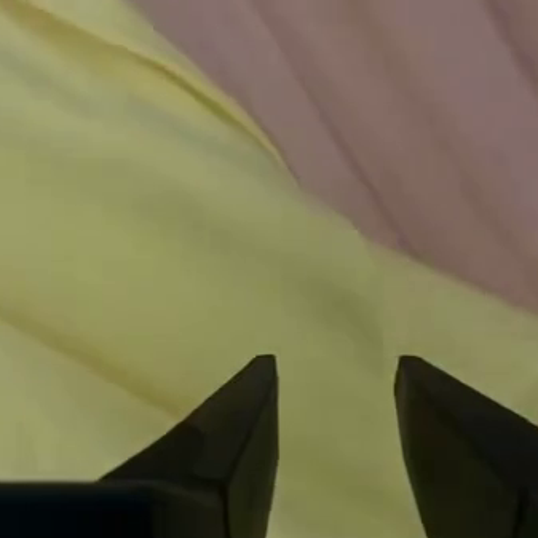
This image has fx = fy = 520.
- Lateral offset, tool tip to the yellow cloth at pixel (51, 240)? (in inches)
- Close to 2.9 inches left.
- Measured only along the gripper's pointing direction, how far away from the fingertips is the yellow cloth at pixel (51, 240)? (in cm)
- 4.3 centimetres or so.
